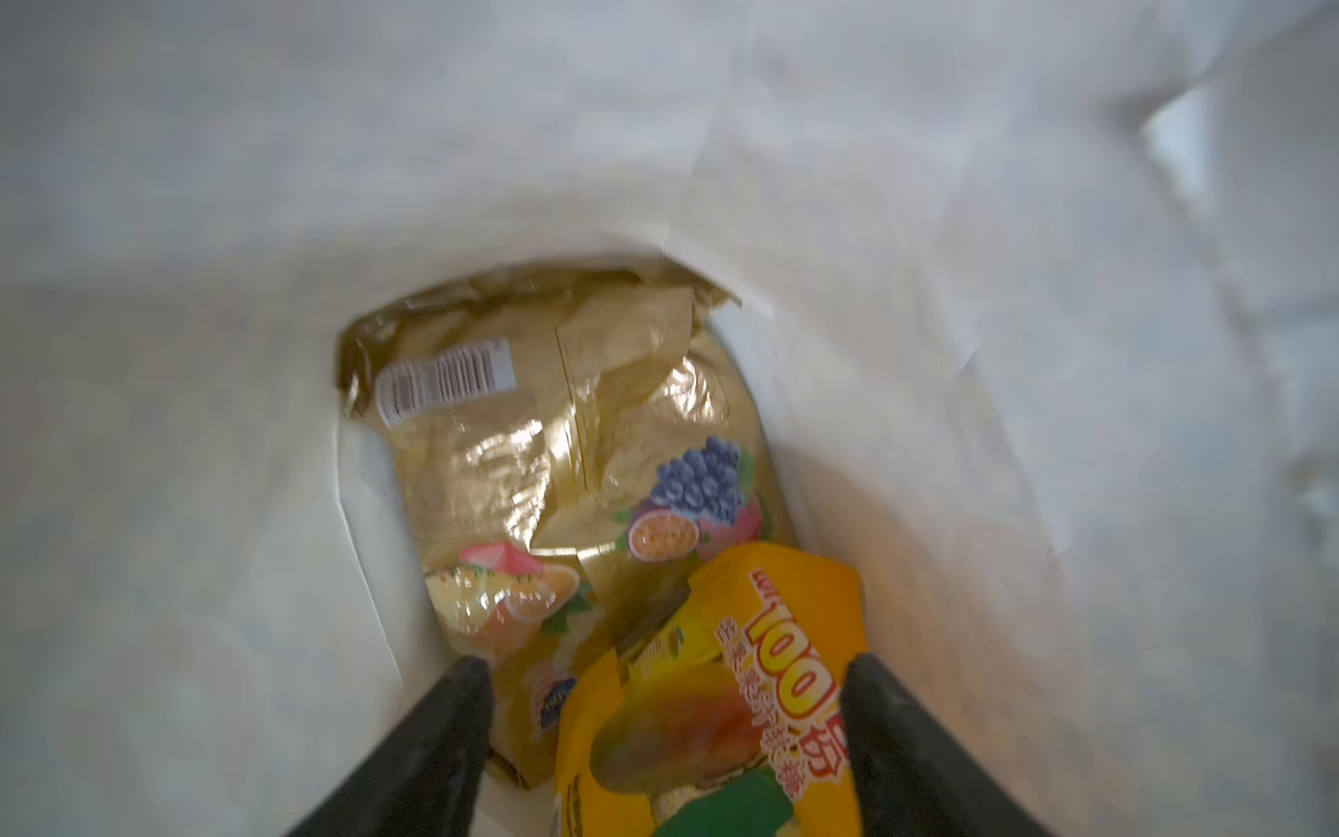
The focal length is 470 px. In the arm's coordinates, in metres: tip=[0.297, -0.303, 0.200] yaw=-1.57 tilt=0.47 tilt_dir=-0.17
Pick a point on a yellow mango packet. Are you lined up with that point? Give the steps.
Yellow mango packet: pixel (699, 727)
Where the gripper would land: (637, 535)
Error right in the picture ≈ 0.021 m
Error up in the picture ≈ -0.057 m
Picture right, in the arm's axes = (cos(yaw), sin(yaw)) = (cos(-1.57), sin(-1.57)) = (0.001, -1.000)
Picture up, in the arm's axes = (-sin(yaw), cos(yaw)) = (1.000, 0.001)
Move = error right × picture right + error up × picture up = 0.021 × (0.001, -1.000) + (-0.057) × (1.000, 0.001) = (-0.057, -0.021) m
Target = tip + move = (0.297, -0.303) + (-0.057, -0.021) = (0.240, -0.324) m
Length of the move = √((-0.057)² + (-0.021)²) = 0.061 m
Lined up (within 0.02 m)? 0.061 ≥ 0.02, so no
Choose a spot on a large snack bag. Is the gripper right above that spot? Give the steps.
Large snack bag: pixel (551, 390)
Where the gripper would land: (637, 535)
Error right in the picture ≈ -0.036 m
Error up in the picture ≈ 0.063 m
Picture right, in the arm's axes = (cos(yaw), sin(yaw)) = (cos(-1.57), sin(-1.57)) = (0.001, -1.000)
Picture up, in the arm's axes = (-sin(yaw), cos(yaw)) = (1.000, 0.001)
Move = error right × picture right + error up × picture up = -0.036 × (0.001, -1.000) + 0.063 × (1.000, 0.001) = (0.063, 0.036) m
Target = tip + move = (0.297, -0.303) + (0.063, 0.036) = (0.360, -0.267) m
Length of the move = √(0.063² + 0.036²) = 0.073 m
Lined up (within 0.02 m)? 0.073 ≥ 0.02, so no
